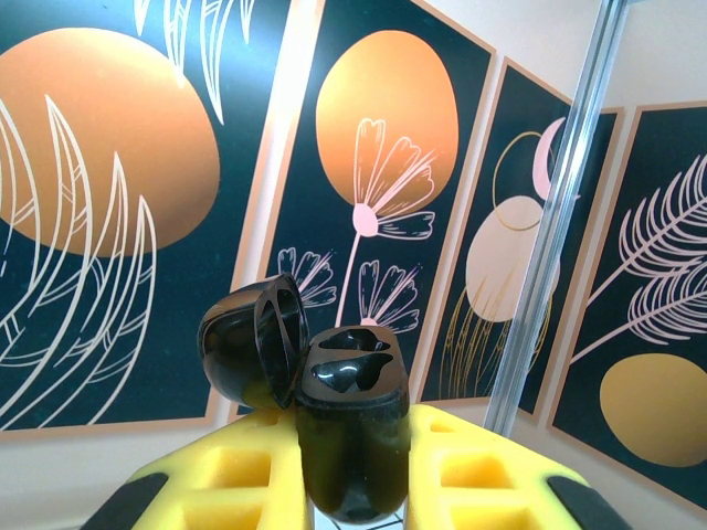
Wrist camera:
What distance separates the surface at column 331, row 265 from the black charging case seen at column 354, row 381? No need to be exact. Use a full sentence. Measured point to point, the surface at column 331, row 265 and the black charging case seen at column 354, row 381 are 543 millimetres apart.
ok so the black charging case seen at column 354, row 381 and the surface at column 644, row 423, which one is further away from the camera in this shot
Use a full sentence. Comparing the black charging case seen at column 354, row 381 with the surface at column 644, row 423, the object at greater depth is the surface at column 644, row 423.
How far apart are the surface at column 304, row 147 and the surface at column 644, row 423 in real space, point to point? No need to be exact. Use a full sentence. Measured point to point, the surface at column 304, row 147 and the surface at column 644, row 423 are 706 millimetres apart.
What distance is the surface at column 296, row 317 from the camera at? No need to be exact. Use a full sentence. From the look of it, the surface at column 296, row 317 is 103 millimetres from the camera.
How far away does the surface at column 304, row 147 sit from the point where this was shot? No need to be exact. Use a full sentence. The surface at column 304, row 147 sits 566 millimetres from the camera.
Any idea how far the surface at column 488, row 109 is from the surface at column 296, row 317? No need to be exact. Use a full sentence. The actual distance between the surface at column 488, row 109 and the surface at column 296, row 317 is close to 732 millimetres.
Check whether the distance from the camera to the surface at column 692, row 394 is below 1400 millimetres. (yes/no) Yes.
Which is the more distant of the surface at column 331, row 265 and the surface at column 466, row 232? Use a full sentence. Comparing the surface at column 466, row 232 and the surface at column 331, row 265, the more distant object is the surface at column 466, row 232.
